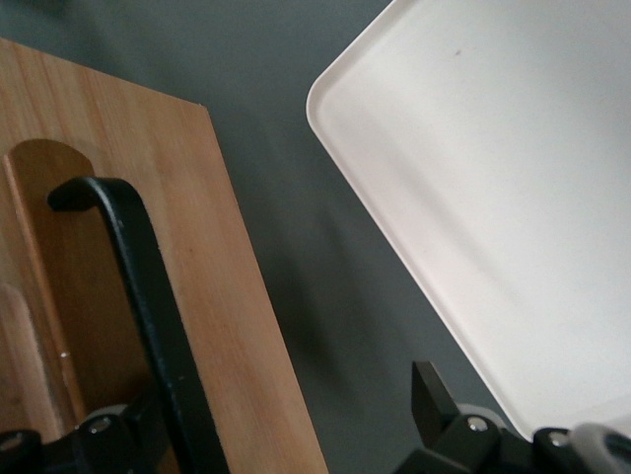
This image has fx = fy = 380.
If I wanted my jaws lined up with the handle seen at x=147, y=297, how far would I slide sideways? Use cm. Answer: left by 4.0
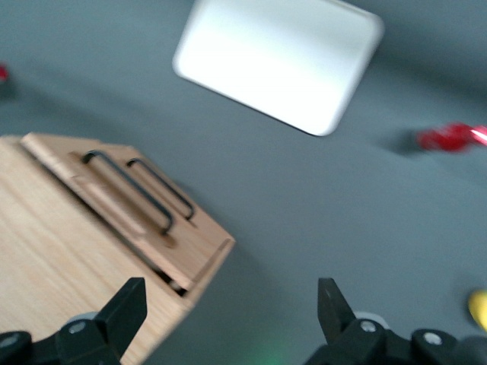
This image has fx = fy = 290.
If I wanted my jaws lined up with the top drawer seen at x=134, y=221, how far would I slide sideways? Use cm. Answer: left by 13.5
